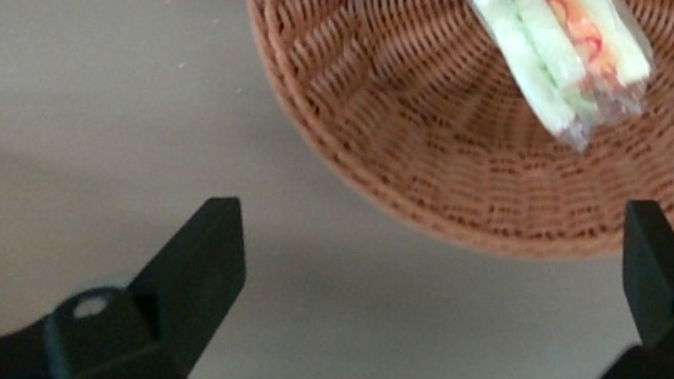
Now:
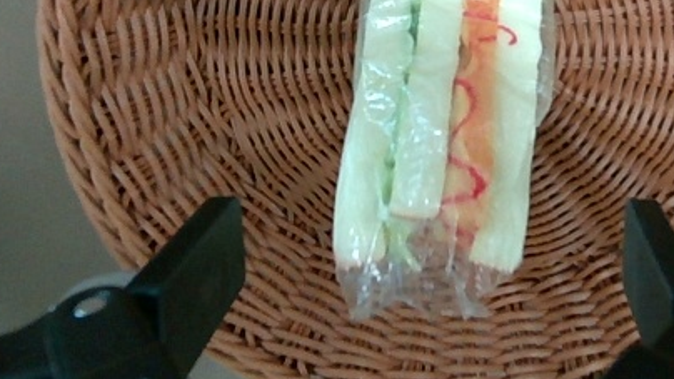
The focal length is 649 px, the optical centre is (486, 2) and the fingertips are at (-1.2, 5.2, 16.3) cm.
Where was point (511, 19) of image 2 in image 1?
out of view
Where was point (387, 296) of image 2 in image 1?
[589, 129]
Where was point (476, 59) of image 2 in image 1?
out of view
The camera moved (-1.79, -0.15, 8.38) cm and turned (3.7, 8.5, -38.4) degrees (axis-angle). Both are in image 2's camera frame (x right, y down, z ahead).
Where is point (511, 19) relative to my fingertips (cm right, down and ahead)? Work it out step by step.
Same point in image 1: out of view, so can't triangulate
Estimated depth ≈ 17.5 cm
Right of the camera = (x - centre x) · depth / focal length = (511 - 486) · 17.5 / 649 = 0.7 cm
Down from the camera = (y - centre y) · depth / focal length = (19 - 2) · 17.5 / 649 = 0.5 cm
Offset = (right, down, depth) - fingertips = (0.7, 0.5, 17.5) - (-1.2, 5.2, 16.3) = (1.9, -4.7, 1.2) cm
Between the fingers? no
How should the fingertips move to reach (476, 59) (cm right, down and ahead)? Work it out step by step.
Same point in image 1: out of view, so can't triangulate
Estimated depth ≈ 16.9 cm
Right of the camera = (x - centre x) · depth / focal length = (476 - 486) · 16.9 / 649 = -0.3 cm
Down from the camera = (y - centre y) · depth / focal length = (59 - 2) · 16.9 / 649 = 1.5 cm
Offset = (right, down, depth) - fingertips = (-0.3, 1.5, 16.9) - (-1.2, 5.2, 16.3) = (0.9, -3.7, 0.6) cm
Between the fingers? no
